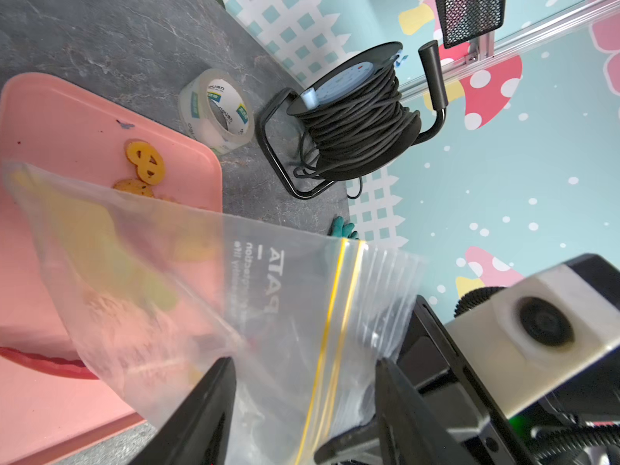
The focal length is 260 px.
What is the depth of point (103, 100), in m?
0.275
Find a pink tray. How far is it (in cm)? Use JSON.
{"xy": [21, 417], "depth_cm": 19.8}
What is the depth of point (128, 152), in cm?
28.9
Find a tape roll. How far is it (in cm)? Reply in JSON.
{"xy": [218, 95], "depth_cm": 41.0}
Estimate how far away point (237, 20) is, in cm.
55.3
